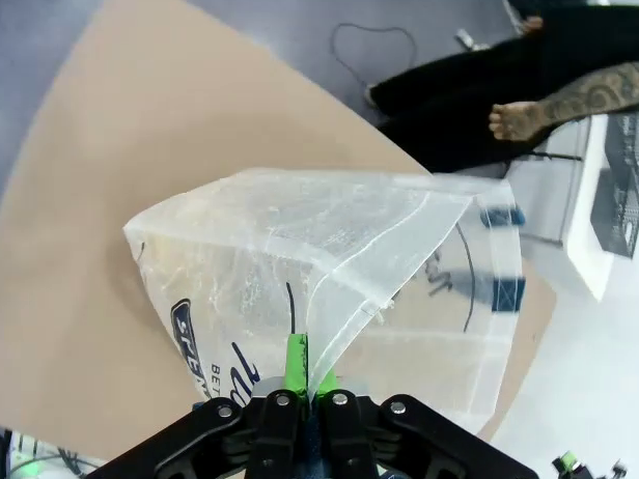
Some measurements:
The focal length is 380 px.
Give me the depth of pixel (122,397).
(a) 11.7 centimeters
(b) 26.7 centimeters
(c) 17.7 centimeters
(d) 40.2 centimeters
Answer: (d)
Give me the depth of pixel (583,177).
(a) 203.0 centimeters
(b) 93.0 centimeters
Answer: (b)
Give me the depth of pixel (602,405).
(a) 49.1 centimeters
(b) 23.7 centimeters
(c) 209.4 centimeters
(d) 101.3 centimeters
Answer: (d)
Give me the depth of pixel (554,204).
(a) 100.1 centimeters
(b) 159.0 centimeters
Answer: (b)
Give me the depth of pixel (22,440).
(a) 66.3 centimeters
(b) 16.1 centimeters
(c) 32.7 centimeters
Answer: (c)
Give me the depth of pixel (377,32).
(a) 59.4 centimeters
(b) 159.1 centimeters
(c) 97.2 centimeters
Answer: (b)
